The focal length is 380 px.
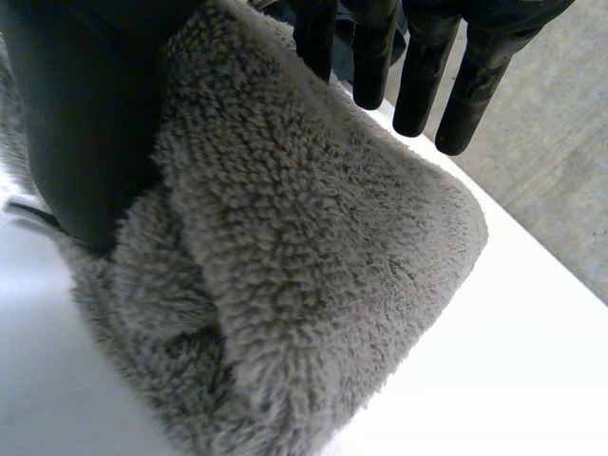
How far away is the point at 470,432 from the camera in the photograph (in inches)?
5.64

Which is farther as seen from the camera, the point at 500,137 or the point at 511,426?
the point at 500,137

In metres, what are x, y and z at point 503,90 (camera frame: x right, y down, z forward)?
(0.315, -0.209, 0.579)

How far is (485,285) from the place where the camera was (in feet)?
0.872

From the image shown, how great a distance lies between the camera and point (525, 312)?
270 mm

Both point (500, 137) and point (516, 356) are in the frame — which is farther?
point (500, 137)

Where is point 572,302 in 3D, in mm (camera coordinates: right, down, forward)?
(278, 80, 380)

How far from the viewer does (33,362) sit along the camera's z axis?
0.274 feet

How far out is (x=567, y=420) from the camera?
189 millimetres

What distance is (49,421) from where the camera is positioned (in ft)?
0.255

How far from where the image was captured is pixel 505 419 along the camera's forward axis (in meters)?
0.161

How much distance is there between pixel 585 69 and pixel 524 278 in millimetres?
367

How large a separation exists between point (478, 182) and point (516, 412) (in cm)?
49.8

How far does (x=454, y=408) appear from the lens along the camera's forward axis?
0.149m

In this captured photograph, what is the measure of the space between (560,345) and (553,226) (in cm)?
33.4

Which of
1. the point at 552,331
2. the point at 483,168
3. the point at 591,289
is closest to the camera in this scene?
the point at 552,331

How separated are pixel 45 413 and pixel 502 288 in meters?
0.287

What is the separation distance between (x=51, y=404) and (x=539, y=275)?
0.426 metres

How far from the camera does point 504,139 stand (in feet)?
1.895

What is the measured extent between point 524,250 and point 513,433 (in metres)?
0.327

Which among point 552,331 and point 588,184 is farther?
point 588,184

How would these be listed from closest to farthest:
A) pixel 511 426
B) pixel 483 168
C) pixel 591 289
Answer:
1. pixel 511 426
2. pixel 591 289
3. pixel 483 168

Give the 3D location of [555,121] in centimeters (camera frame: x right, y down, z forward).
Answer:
(36.5, -14.9, 53.2)
